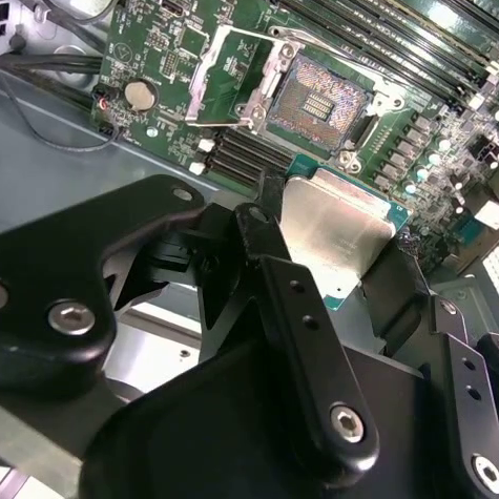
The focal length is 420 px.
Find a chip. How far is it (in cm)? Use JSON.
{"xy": [317, 105], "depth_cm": 28.9}
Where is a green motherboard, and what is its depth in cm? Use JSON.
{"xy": [413, 95], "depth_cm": 28.4}
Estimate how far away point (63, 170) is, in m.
0.259
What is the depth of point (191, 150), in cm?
31.4
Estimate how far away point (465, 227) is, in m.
0.341
